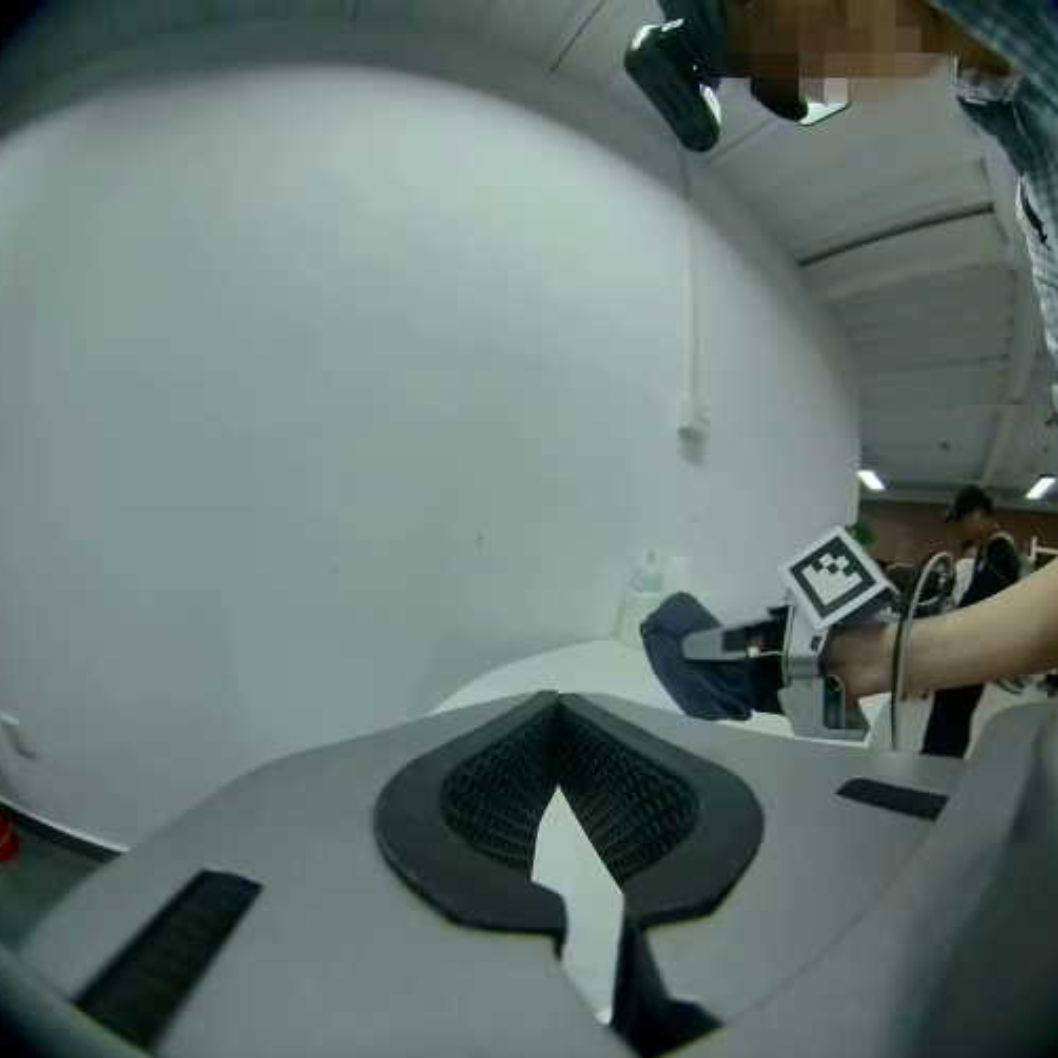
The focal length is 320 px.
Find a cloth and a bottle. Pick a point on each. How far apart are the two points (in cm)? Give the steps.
Cloth: at (707, 692), depth ≈ 28.3 cm
Bottle: at (641, 597), depth ≈ 67.5 cm
Gap across the image ≈ 5.1 cm
Depth gap = 67.5 - 28.3 = 39.2 cm
Total distance = √(gap across the image² + depth gap²) = √(5.1² + 39.2²) = 39.5 cm
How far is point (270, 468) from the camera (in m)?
0.402
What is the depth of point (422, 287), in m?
0.473
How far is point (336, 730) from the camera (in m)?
0.463
